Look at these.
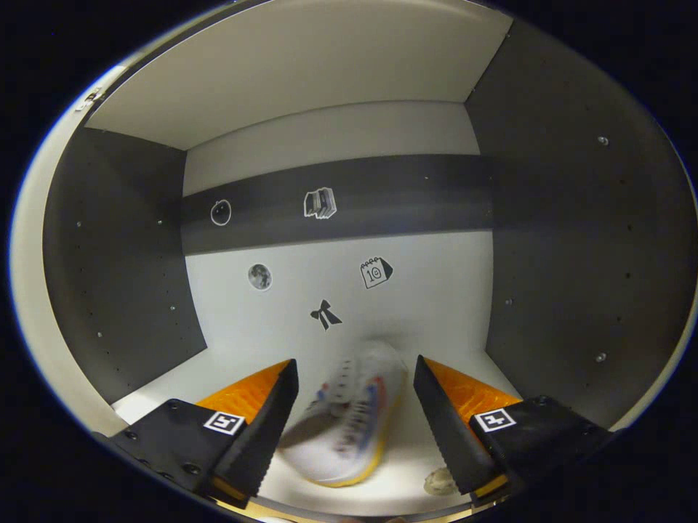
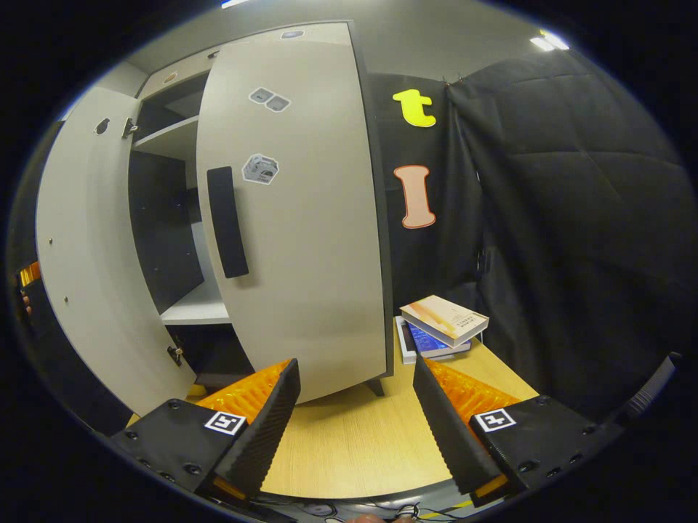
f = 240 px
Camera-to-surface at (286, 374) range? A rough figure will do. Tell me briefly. Around 119mm.
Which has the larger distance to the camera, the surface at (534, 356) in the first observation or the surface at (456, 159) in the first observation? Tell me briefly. The surface at (456, 159) in the first observation, by depth.
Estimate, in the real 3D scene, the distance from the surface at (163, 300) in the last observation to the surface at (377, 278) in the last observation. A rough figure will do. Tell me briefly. approx 482mm
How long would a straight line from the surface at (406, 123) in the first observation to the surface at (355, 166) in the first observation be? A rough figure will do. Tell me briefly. Just about 108mm.
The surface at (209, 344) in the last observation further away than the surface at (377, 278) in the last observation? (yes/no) Yes.
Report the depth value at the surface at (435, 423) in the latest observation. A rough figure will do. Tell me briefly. Estimated at 82mm.
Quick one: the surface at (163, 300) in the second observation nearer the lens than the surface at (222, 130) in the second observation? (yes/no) No.
